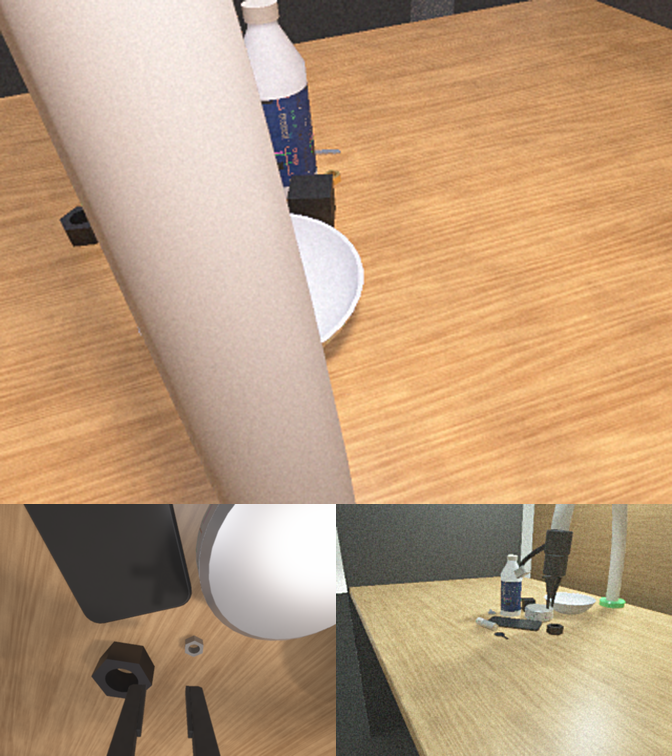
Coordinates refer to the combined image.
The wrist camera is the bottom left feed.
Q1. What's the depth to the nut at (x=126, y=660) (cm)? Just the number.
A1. 14.8

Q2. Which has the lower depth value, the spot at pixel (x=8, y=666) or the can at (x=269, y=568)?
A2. can at (x=269, y=568)

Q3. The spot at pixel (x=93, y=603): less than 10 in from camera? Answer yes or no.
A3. yes

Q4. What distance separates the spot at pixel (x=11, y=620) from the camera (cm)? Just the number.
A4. 15.8

